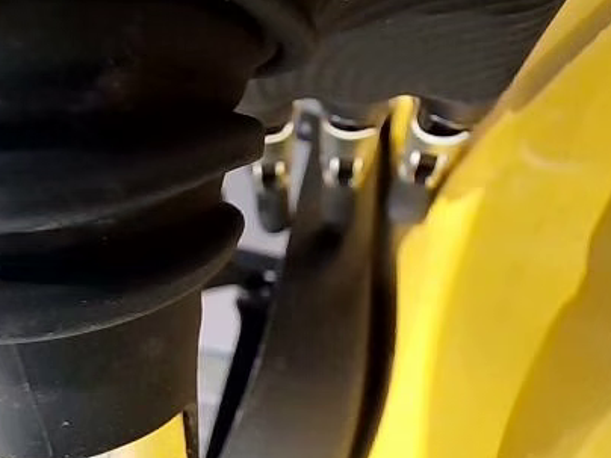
### Checking: how far is point (26,399) from my camera right now? Measure in cm. Tell me briefly.
From where the picture was taken, point (26,399) is about 5.8 centimetres away.

### Estimate how far from the lens point (581,186) is. Measure in cm. Tell me briefly.
Measured from the camera, point (581,186) is 6.9 centimetres away.

### Need the closer of point (602,129) and point (241,419) to the camera. Tell me briefly.
Out of point (602,129) and point (241,419), closest to the camera is point (602,129).

### How far away from the viewer does point (490,272) sit? Measure in cm. Tell me briefly.
The z-distance from the camera to point (490,272) is 7.7 centimetres.

### What's the camera depth reading for point (85,348)? Measure in cm. Tell me briefly.
Looking through the camera, point (85,348) is about 5.8 centimetres away.

### From where this photo was taken, how far away is point (73,442)? Measure in cm. Tell me briefly.
The camera sees point (73,442) at a depth of 6.3 centimetres.

